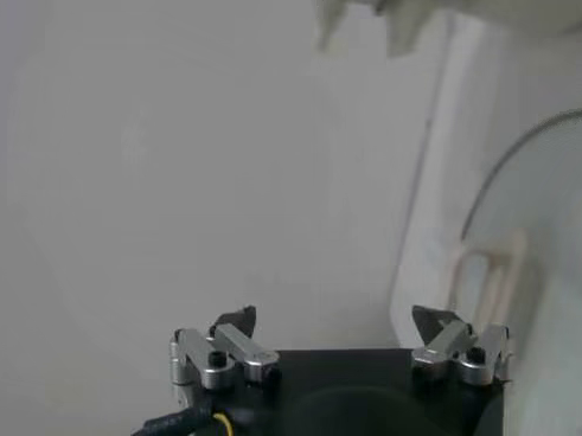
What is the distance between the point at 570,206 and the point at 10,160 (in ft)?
2.61

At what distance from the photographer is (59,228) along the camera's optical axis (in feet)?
2.28

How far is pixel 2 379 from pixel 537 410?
2.954 ft

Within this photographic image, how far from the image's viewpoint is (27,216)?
2.295 feet

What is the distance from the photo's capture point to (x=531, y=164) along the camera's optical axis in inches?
11.77

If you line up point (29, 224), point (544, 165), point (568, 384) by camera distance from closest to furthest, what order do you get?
point (568, 384), point (544, 165), point (29, 224)

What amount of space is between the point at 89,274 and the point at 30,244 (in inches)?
4.55

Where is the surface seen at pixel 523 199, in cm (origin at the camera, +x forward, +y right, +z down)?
(30.1, 18.7, -1.5)

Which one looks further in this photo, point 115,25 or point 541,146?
point 115,25

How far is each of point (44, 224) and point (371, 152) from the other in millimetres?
577

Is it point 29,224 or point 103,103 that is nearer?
point 103,103

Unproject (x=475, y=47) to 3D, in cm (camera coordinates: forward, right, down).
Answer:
(46.8, 22.9, -21.0)

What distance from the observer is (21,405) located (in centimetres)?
77.1

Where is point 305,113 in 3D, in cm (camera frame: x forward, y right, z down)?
(62.3, 2.4, -16.7)

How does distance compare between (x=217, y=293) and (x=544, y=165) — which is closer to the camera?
(x=544, y=165)

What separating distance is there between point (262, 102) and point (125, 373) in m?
0.56

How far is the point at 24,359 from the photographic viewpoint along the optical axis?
2.474ft

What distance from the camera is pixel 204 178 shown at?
25.89 inches

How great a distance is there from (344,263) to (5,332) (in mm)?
642

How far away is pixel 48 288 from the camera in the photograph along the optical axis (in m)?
0.72

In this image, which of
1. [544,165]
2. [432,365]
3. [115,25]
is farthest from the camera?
[115,25]

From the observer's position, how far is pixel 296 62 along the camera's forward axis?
1.999 feet

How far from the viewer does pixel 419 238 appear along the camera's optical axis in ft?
1.86
